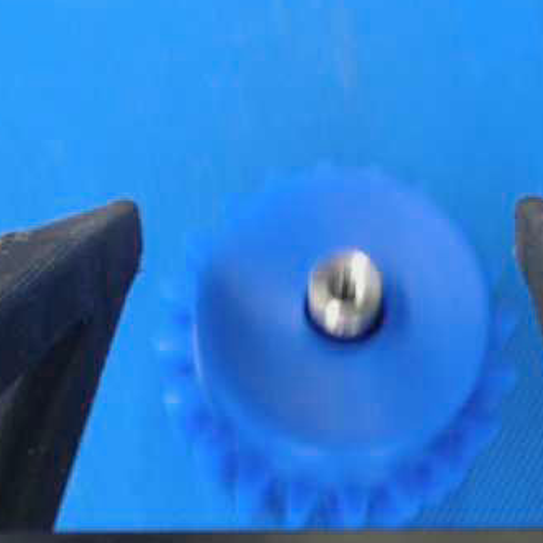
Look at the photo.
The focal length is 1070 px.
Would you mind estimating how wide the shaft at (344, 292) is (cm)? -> 1.2 cm
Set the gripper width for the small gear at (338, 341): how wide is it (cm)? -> 5.8 cm
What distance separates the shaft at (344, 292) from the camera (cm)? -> 17.3 cm
